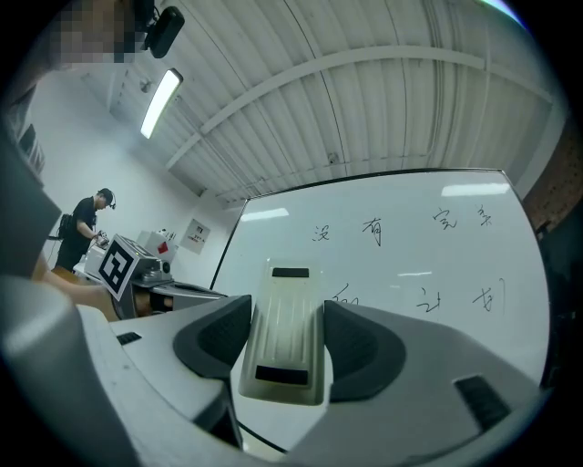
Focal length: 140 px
Tell me if the spot at [278, 131] is beyond 0.5 m from the camera. (Y/N)
Y.
Tell me if the spot at [377, 142] is beyond 0.59 m from the camera. (Y/N)
Y.
Tell me if the spot at [317, 214] is beyond 0.7 m from the camera. (Y/N)
N.
Tell me if the spot at [229, 191] is beyond 3 m from the camera. (Y/N)
N.
Tell me if the spot at [397, 300] is beyond 0.4 m from the camera. (Y/N)
N.
Tell me if the spot at [191, 182] is beyond 3.5 m from the camera. (Y/N)
N.
